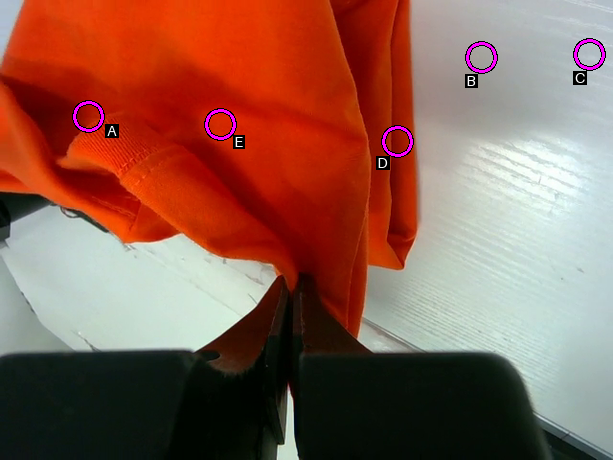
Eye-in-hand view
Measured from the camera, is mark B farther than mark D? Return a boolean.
False
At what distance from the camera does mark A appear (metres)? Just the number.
0.193
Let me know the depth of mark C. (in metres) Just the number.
0.140
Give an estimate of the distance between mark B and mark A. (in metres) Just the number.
0.190
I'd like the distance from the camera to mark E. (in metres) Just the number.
0.165
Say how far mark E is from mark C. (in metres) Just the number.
0.146
